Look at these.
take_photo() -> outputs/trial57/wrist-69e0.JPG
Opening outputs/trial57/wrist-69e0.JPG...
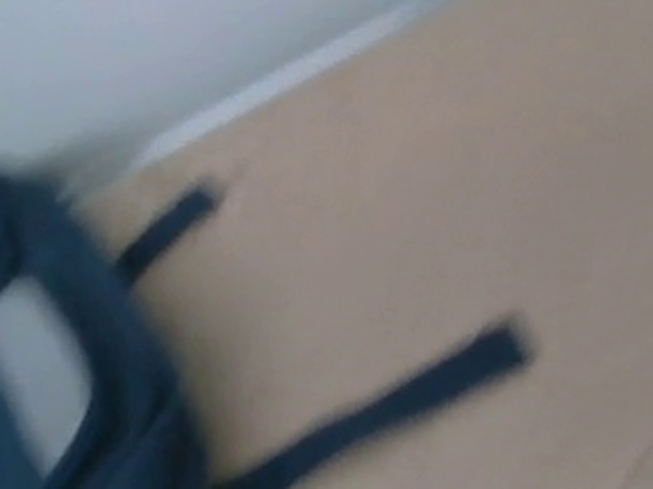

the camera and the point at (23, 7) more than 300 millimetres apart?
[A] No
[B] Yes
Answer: [B]
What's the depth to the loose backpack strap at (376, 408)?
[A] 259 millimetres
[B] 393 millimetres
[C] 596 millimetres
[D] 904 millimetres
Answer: [B]
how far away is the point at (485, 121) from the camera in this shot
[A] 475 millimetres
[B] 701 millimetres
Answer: [A]
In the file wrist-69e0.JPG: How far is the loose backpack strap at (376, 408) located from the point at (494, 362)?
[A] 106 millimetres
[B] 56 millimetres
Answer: [B]
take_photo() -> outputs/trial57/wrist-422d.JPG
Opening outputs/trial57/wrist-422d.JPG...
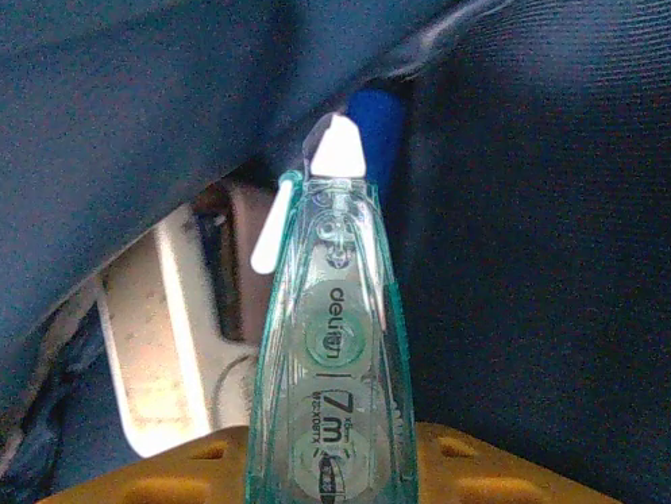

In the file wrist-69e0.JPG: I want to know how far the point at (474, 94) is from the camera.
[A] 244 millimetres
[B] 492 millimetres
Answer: [B]
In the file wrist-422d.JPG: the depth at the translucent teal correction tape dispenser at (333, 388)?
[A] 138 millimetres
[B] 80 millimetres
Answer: [B]
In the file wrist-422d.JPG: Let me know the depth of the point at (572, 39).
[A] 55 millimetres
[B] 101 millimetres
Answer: [B]
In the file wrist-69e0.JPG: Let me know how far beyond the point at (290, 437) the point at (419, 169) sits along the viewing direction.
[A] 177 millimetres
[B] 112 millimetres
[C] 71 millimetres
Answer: [C]
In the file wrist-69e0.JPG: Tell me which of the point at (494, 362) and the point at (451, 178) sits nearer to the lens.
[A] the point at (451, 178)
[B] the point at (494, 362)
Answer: [B]
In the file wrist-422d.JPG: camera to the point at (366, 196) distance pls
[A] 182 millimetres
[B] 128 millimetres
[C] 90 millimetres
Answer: [C]
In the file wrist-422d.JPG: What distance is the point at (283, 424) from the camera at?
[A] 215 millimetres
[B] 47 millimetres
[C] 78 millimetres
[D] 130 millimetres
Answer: [C]
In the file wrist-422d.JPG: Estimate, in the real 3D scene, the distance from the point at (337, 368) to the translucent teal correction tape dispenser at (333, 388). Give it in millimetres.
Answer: 3 millimetres
